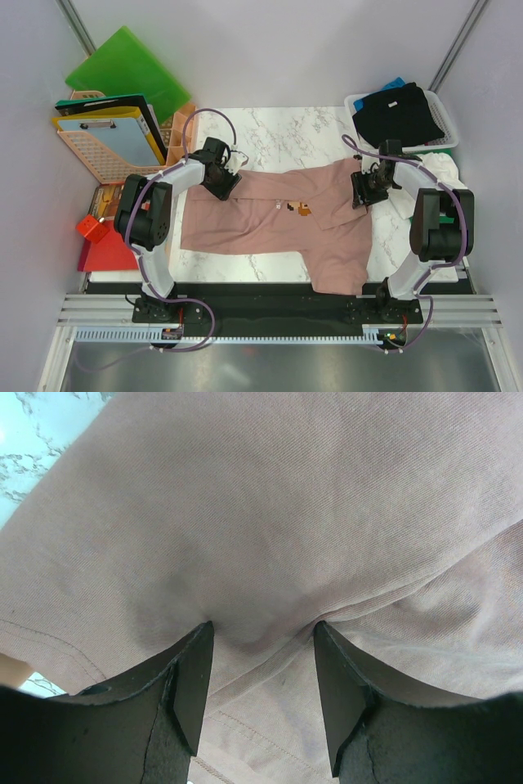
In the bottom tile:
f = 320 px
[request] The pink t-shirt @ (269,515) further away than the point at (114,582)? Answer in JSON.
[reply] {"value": false}
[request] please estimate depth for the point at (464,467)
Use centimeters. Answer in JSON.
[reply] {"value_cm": 10.2}
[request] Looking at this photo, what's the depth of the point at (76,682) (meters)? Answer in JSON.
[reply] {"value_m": 0.176}
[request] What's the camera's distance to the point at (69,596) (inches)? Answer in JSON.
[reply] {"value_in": 5.9}
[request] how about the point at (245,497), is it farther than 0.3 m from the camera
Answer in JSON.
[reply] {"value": false}
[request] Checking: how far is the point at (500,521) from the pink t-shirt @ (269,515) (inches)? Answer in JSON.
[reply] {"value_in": 3.2}
